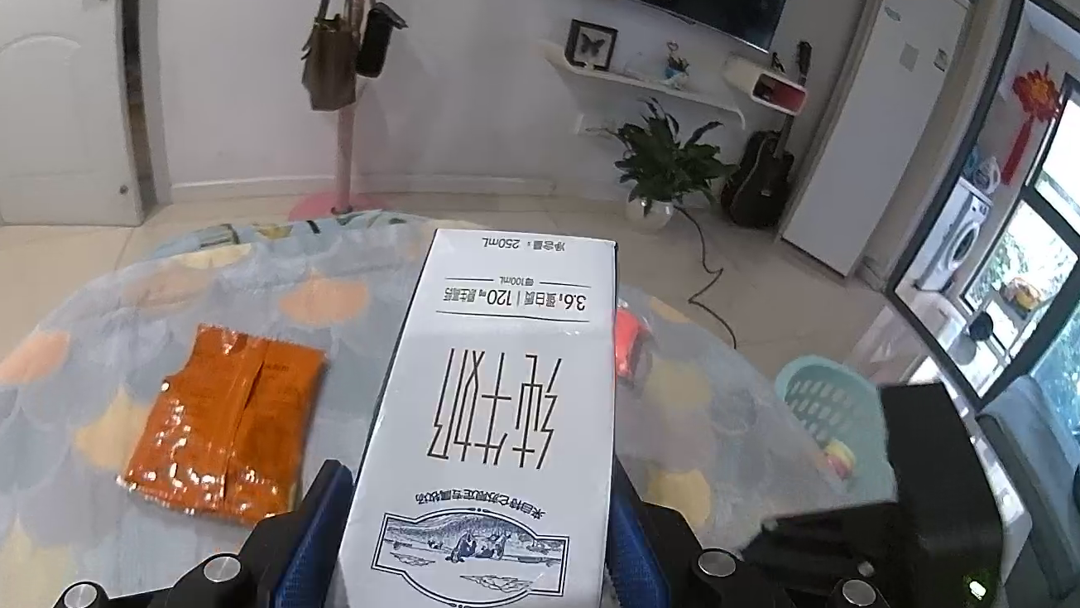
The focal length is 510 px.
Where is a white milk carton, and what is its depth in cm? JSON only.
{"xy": [497, 456], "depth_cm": 10.1}
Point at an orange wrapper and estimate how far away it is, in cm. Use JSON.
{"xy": [228, 427], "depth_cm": 21.3}
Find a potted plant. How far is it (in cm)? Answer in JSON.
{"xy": [663, 166], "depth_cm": 164.0}
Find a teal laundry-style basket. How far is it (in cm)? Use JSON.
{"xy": [832, 406], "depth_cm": 50.6}
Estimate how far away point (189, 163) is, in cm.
149.9
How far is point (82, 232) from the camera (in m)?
1.379
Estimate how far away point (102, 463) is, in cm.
18.8
